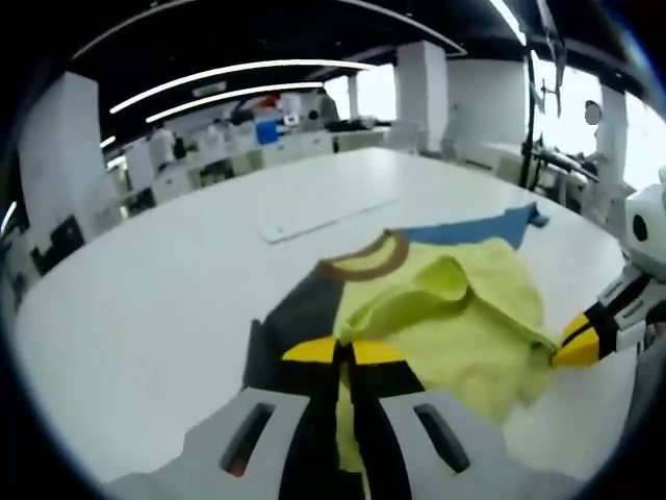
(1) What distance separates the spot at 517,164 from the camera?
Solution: 1.357 m
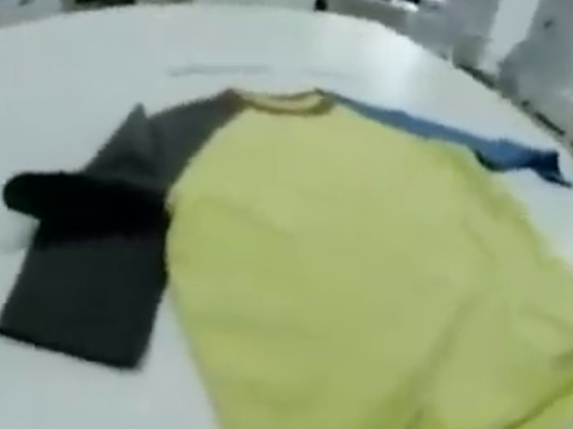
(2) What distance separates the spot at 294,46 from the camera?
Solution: 0.670 m
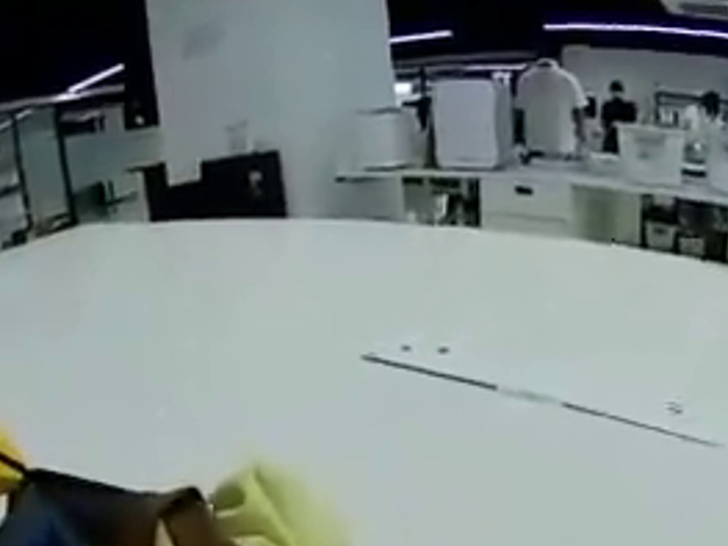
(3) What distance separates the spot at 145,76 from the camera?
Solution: 3.424 m
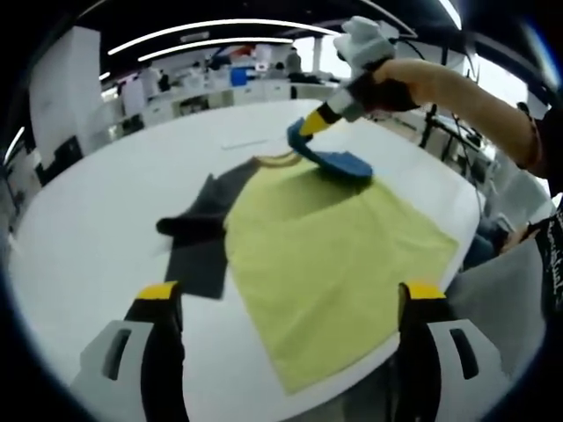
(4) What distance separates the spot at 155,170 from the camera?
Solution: 0.410 m
